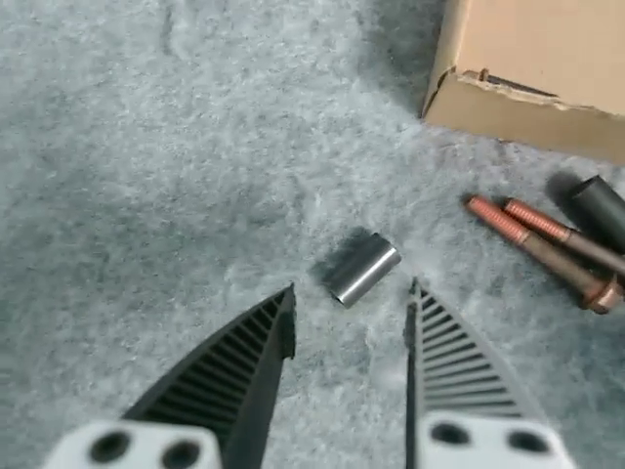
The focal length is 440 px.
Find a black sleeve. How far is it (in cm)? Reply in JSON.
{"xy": [598, 205], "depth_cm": 19.2}
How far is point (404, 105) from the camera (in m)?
0.214
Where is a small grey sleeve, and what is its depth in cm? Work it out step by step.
Location: (361, 269)
Opposite edges: (335, 298), (390, 243)
Span in pixels = √((390 - 335)² + (298 - 243)²) = 78 px
Actual span ≈ 3.4 cm
Distance from the camera = focal length × actual span / span in pixels = 440 × 3.4 / 78 = 19.2 cm
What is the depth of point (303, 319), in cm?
20.0
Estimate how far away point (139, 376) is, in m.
0.200
